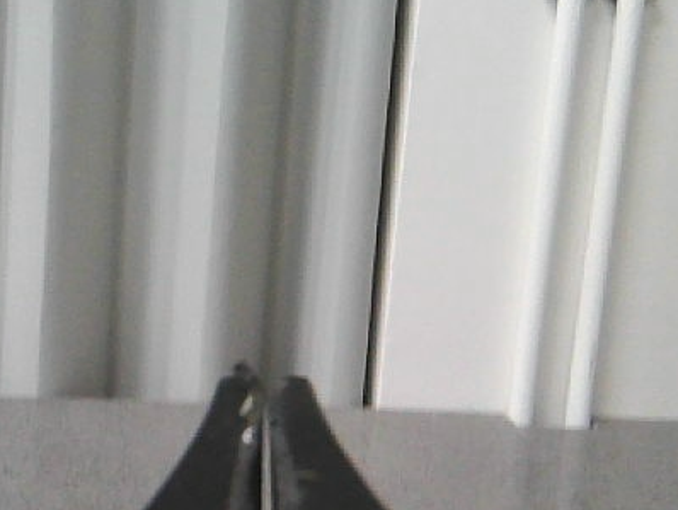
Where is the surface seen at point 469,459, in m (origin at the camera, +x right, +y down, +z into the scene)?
(0.094, 0.149, 0.632)

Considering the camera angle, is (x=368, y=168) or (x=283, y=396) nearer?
(x=283, y=396)

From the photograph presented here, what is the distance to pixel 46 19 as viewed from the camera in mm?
623

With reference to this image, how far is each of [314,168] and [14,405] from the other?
30.5 centimetres

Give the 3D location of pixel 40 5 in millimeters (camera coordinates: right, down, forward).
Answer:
(-232, -193, 623)

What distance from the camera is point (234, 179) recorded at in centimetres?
67.0

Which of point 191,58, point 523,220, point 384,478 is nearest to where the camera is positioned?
point 384,478

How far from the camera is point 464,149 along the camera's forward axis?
0.689 m

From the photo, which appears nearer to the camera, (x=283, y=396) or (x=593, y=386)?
(x=283, y=396)

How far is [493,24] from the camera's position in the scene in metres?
0.675

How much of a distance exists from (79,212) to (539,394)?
16.13 inches

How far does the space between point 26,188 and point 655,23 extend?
52.4 centimetres

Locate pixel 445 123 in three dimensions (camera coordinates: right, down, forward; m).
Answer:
(0.086, -0.107, 0.684)

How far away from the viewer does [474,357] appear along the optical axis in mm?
722

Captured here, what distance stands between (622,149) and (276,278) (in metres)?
0.302

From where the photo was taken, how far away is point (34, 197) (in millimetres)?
647

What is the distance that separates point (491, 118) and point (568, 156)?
0.068 m

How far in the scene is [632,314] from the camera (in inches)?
29.06

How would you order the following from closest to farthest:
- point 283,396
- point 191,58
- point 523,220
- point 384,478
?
point 283,396 → point 384,478 → point 191,58 → point 523,220

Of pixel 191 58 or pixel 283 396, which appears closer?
pixel 283 396

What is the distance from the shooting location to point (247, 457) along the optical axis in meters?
0.090

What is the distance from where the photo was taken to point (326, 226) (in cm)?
69.3

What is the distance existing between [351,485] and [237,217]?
23.60 inches
